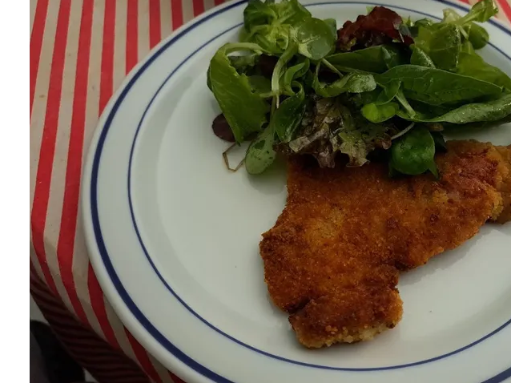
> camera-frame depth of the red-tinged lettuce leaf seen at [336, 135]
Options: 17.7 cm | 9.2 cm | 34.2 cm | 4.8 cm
34.2 cm
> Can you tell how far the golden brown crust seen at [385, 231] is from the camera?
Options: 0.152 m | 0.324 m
0.324 m
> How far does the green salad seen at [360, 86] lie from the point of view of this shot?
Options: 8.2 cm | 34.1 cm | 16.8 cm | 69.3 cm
34.1 cm
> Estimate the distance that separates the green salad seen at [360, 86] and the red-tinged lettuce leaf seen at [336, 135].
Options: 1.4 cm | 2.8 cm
2.8 cm
